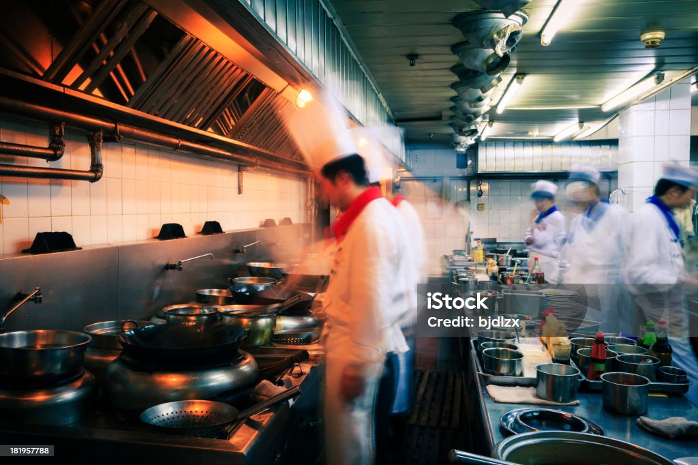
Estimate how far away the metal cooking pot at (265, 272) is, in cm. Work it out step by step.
Edge pixels: (246, 266), (284, 272)
Physical span ≈ 31.2 cm
Apparent span = √((284 − 246)² + (272 − 266)²) = 38 px
Focal length ≈ 510 px
Distance = focal length × physical span ÷ apparent span = 510 × 31.2 ÷ 38 = 418.7 cm
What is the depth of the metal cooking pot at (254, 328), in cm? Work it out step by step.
Edge pixels: (221, 315), (275, 322)
Physical span ≈ 28.0 cm
Apparent span = √((275 − 221)² + (322 − 315)²) = 54 px
Distance = focal length × physical span ÷ apparent span = 510 × 28.0 ÷ 54 = 264.4 cm
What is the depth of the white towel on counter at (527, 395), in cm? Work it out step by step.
Edge pixels: (488, 394), (577, 399)
Physical span ≈ 36.0 cm
Apparent span = √((577 − 488)² + (399 − 394)²) = 89 px
Distance = focal length × physical span ÷ apparent span = 510 × 36.0 ÷ 89 = 206.3 cm
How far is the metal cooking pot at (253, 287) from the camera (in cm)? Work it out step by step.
Edge pixels: (229, 282), (276, 282)
Physical span ≈ 31.6 cm
Apparent span = 276 − 229 = 47 px
Distance = focal length × physical span ÷ apparent span = 510 × 31.6 ÷ 47 = 342.9 cm
